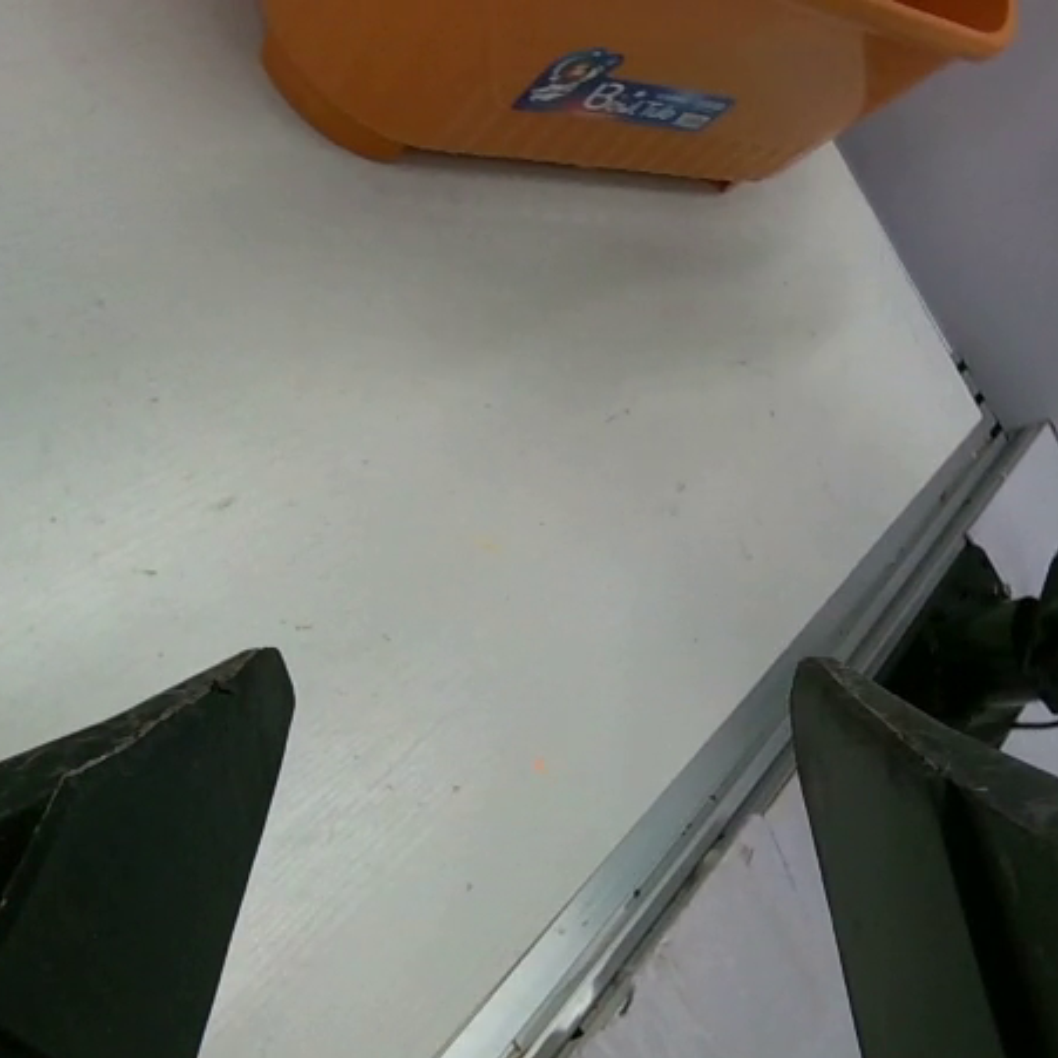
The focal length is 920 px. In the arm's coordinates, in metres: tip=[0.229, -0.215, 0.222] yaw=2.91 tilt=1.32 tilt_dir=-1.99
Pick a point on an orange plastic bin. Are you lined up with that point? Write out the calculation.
Orange plastic bin: at (676, 87)
Going straight down, the gripper lands at: (187, 803)
Offset right in the image ≈ 0.137 m
Offset up in the image ≈ 0.318 m
Image right, in the arm's axes = (cos(yaw), sin(yaw)) = (cos(2.91), sin(2.91)) = (-0.973, 0.230)
Image up, in the arm's axes = (-sin(yaw), cos(yaw)) = (-0.230, -0.973)
Move = offset right × image right + offset up × image up = 0.137 × (-0.973, 0.230) + 0.318 × (-0.230, -0.973) = (-0.206, -0.278) m
Goal = tip + move = (0.229, -0.215) + (-0.206, -0.278) = (0.023, -0.493) m
Distance to move = √((-0.206)² + (-0.278)²) = 0.346 m
Lined up (within 0.02 m)? 0.346 ≥ 0.02, so no
